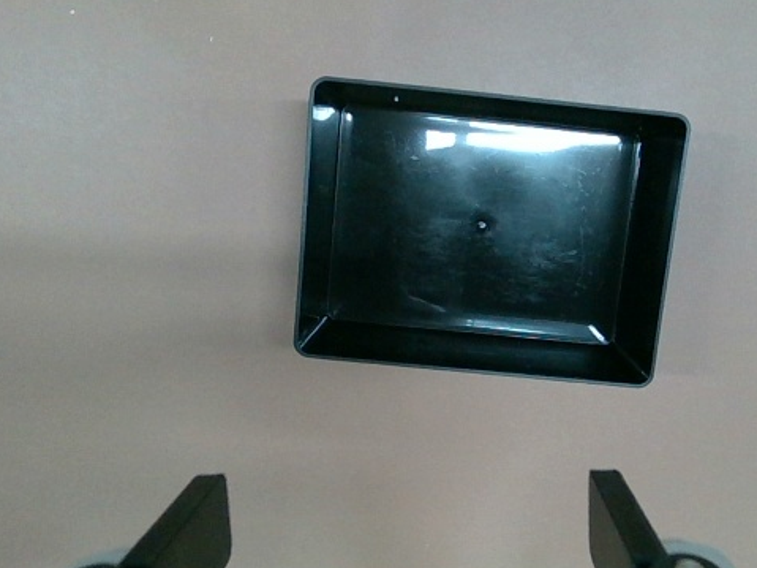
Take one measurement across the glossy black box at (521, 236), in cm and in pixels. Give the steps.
Physical span ≈ 33.7 cm
Edge pixels: (303, 215), (668, 251)
Span in pixels = √((668 - 303)² + (251 - 215)²) = 367 px
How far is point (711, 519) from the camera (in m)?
0.675
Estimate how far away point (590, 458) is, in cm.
66.7
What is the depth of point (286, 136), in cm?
62.1
